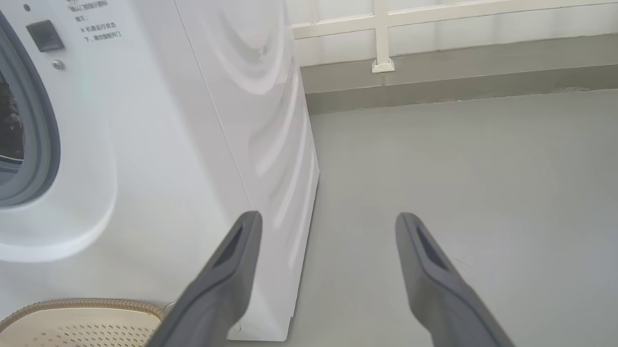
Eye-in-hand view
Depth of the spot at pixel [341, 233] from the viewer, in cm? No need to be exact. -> 69 cm
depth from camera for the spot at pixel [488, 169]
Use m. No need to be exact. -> 0.76 m
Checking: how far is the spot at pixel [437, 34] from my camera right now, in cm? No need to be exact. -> 120 cm
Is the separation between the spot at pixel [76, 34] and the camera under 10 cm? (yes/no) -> no
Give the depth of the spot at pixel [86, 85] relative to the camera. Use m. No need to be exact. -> 0.29 m
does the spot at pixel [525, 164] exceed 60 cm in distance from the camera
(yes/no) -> yes
